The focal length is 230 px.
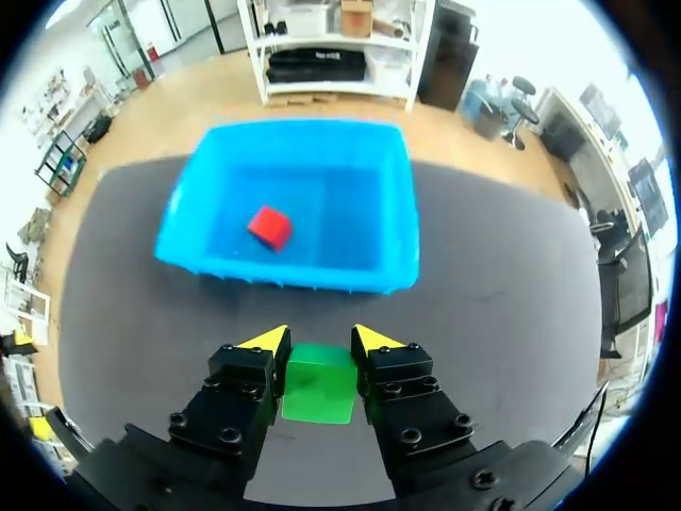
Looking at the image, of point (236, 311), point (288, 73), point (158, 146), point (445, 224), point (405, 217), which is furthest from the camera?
point (158, 146)

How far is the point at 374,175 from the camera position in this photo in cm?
26.8

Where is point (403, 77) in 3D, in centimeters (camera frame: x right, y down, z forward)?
(52.2, -118.9, 116.7)

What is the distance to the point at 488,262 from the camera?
0.746ft

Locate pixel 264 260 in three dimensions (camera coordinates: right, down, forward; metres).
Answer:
(-0.068, 0.013, 0.234)

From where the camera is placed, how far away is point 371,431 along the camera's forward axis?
0.17 meters

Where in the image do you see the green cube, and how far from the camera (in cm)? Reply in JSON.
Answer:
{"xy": [319, 396], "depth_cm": 9.2}

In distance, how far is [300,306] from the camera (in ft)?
0.72

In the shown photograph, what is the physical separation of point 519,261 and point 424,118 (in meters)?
1.55

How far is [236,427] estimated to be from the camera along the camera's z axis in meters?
0.05

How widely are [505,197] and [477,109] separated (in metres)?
1.66

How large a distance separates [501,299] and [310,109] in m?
1.62

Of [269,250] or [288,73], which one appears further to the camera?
[288,73]

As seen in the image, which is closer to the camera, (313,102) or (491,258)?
(491,258)

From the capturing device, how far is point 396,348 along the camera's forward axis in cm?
9.2

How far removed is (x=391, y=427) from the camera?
0.160 ft

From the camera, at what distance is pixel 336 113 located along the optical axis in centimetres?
136.1

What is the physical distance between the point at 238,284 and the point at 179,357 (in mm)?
118
